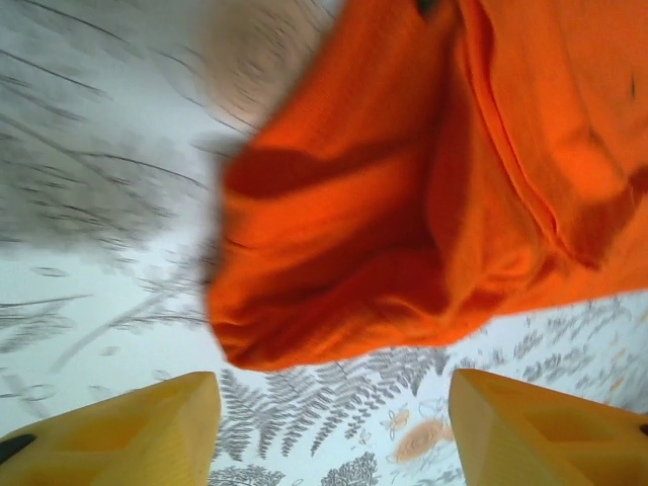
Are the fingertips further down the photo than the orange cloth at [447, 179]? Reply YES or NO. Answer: YES
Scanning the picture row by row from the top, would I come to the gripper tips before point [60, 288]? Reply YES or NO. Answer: NO
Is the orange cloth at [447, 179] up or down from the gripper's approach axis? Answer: up
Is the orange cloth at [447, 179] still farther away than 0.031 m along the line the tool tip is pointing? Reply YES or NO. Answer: YES
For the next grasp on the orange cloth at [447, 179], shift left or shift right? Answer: right
